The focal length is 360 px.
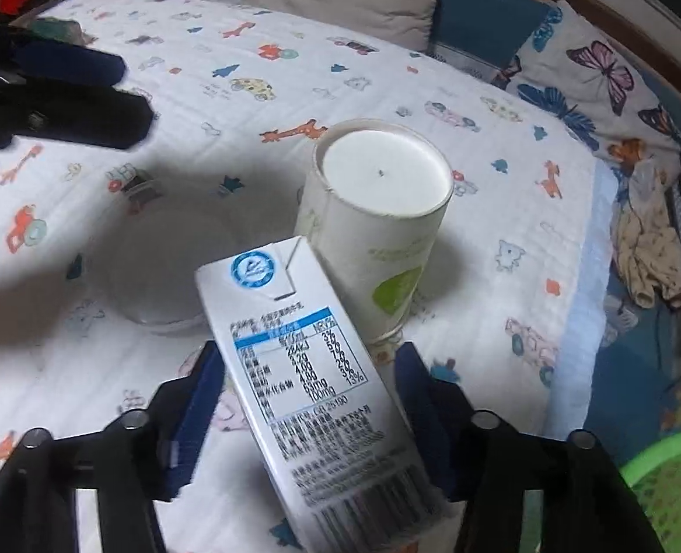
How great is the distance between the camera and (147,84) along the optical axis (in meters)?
0.261

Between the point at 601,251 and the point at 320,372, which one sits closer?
the point at 320,372

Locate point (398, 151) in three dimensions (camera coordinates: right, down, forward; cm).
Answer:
(2.2, -4.6, 12.7)

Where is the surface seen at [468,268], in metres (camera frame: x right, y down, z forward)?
(0.076, -0.004, 0.205)

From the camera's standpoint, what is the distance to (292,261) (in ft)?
0.381

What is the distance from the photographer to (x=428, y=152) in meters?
0.128

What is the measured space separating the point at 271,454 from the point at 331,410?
20mm

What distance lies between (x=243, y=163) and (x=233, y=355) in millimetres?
161

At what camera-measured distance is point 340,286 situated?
0.132m

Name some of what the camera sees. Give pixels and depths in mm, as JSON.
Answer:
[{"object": "paper cup", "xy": [377, 226], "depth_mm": 111}, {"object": "milk carton", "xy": [324, 406], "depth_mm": 94}]

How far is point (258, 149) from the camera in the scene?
9.04 inches

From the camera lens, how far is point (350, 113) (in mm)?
265

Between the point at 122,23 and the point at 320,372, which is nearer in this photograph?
the point at 320,372

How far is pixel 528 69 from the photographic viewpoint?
0.741 m

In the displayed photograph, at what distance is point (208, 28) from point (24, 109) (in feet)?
1.259

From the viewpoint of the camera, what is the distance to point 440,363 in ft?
0.568

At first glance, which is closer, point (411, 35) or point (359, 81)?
point (359, 81)
